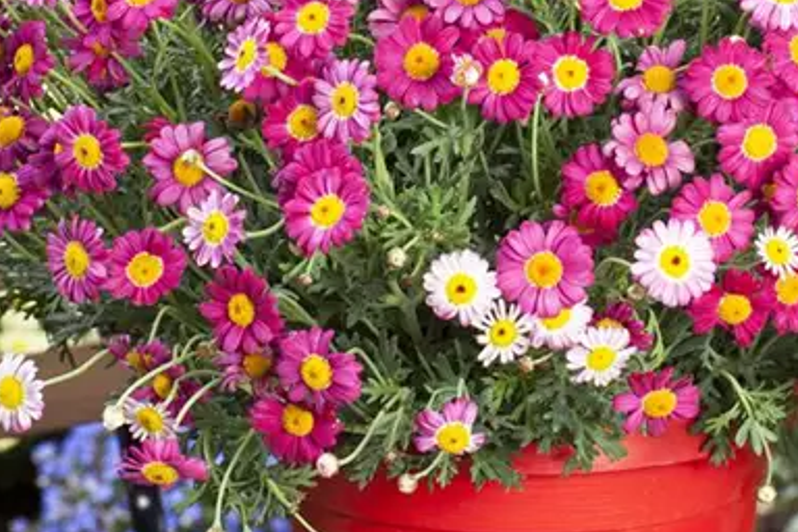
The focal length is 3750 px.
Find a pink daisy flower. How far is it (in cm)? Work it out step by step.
Location: (545, 267)
Edges: (497, 254), (591, 281)
Apparent size = √((591 − 497)² + (281 − 254)²) = 98 px
Physical size ≈ 4.1 cm
Depth = focal length × physical size ÷ apparent size = 3750 × 4.1 ÷ 98 = 156.9 cm
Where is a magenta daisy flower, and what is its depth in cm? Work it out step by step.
Location: (418, 63)
Edges: (414, 17), (418, 109)
Apparent size = √((418 − 414)² + (109 − 17)²) = 92 px
Physical size ≈ 3.9 cm
Depth = focal length × physical size ÷ apparent size = 3750 × 3.9 ÷ 92 = 159.0 cm
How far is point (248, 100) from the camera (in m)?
1.631
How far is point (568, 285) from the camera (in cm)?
157.4
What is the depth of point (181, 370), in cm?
166.3
